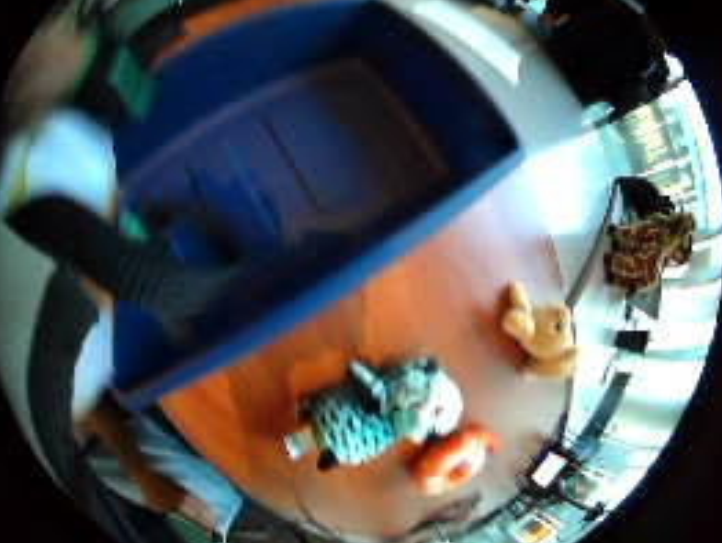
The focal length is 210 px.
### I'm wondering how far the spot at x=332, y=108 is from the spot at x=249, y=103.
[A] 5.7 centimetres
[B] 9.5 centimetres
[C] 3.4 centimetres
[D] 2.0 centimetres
[B]

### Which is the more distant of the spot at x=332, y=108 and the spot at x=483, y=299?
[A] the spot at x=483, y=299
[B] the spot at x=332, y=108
[A]

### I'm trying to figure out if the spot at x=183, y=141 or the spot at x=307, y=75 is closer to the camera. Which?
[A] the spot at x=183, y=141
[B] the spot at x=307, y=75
[A]

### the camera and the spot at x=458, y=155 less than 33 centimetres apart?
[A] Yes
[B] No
[A]

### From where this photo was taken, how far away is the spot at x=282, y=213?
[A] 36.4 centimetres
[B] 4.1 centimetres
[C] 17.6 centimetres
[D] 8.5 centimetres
[C]

